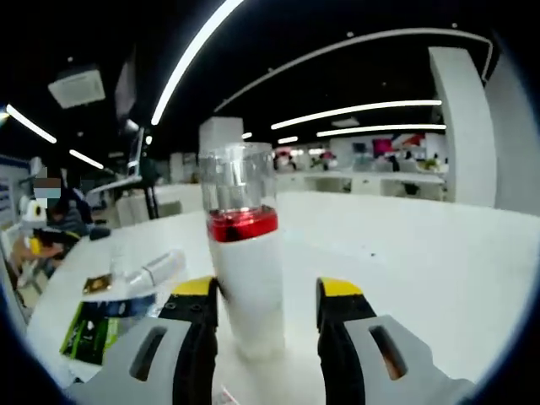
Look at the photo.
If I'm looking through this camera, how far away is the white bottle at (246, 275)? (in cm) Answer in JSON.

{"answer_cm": 8.9}

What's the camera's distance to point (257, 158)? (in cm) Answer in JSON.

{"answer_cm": 8.5}

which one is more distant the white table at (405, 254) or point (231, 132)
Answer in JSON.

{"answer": "point (231, 132)"}

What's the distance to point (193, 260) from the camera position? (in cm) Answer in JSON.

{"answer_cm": 30.9}

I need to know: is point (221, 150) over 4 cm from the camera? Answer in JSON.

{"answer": true}

